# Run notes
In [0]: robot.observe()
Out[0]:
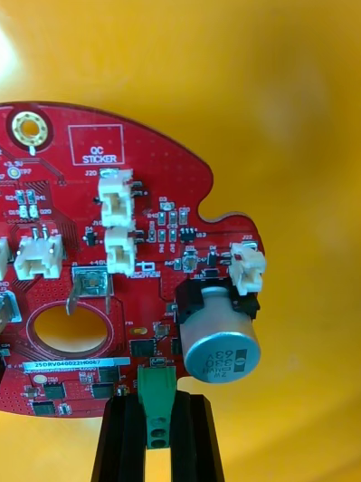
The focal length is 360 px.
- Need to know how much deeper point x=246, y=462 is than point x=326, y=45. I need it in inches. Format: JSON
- {"answer_in": 2.5}
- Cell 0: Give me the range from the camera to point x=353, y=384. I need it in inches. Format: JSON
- {"answer_in": 5.8}
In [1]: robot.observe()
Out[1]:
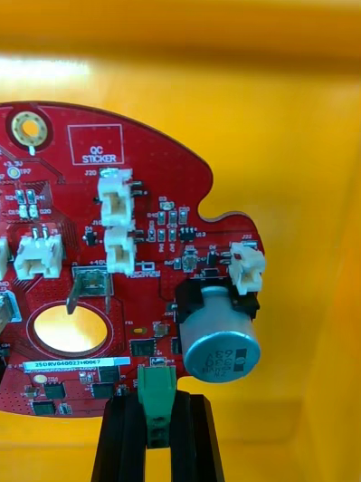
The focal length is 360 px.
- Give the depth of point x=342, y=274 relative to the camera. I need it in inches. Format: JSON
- {"answer_in": 8.8}
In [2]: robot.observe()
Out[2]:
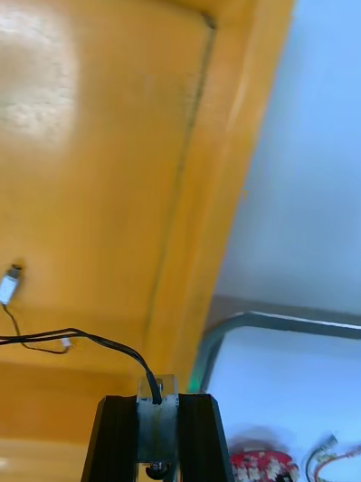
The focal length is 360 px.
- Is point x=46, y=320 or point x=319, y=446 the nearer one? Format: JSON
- {"answer": "point x=46, y=320"}
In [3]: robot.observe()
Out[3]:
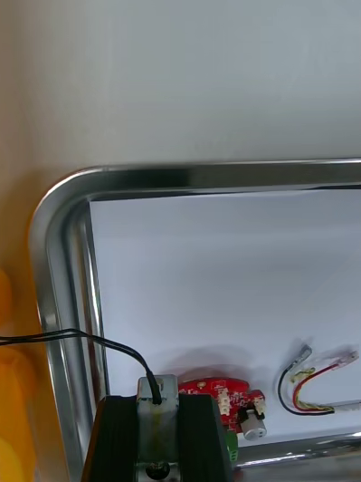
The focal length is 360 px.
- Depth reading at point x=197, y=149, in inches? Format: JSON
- {"answer_in": 7.5}
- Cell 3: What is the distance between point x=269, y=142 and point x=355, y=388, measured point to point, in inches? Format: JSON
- {"answer_in": 8.0}
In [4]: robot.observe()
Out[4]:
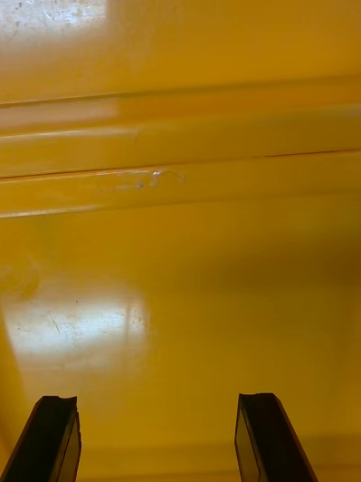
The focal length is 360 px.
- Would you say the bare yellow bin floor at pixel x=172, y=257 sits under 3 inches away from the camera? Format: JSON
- {"answer": false}
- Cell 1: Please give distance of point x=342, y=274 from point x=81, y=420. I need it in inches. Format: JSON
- {"answer_in": 8.0}
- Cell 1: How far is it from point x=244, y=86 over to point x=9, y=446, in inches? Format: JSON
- {"answer_in": 11.2}
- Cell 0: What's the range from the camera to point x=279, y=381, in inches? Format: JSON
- {"answer_in": 5.6}
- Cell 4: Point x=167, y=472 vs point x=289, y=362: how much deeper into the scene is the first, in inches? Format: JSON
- {"answer_in": 2.0}
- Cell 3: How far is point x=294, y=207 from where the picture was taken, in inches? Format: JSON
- {"answer_in": 8.2}
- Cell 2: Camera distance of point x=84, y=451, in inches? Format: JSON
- {"answer_in": 8.8}
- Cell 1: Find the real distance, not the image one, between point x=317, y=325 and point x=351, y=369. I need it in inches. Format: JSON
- {"answer_in": 1.4}
